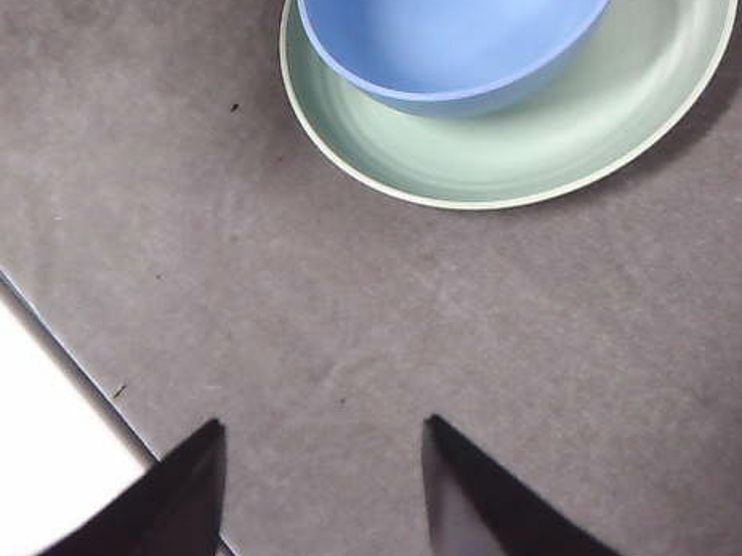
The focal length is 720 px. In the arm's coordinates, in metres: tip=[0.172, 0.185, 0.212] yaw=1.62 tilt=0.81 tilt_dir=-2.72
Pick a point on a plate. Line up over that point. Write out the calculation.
Plate: at (648, 63)
Where the gripper would land: (485, 504)
Gap right in the image ≈ 0.084 m
Gap up in the image ≈ 0.179 m
Image right, in the arm's axes = (cos(yaw), sin(yaw)) = (cos(1.62), sin(1.62)) = (-0.049, 0.999)
Image up, in the arm's axes = (-sin(yaw), cos(yaw)) = (-0.999, -0.049)
Move = gap right * image right + gap up * image up = 0.084 * (-0.049, 0.999) + 0.179 * (-0.999, -0.049) = (-0.183, 0.075) m
New position = tip + move = (0.172, 0.185) + (-0.183, 0.075) = (-0.011, 0.260) m
Length of the move = sqrt((-0.183)^2 + 0.075^2) = 0.198 m
Lined up before the move (within 0.02 m)? 0.198 >= 0.02, so no
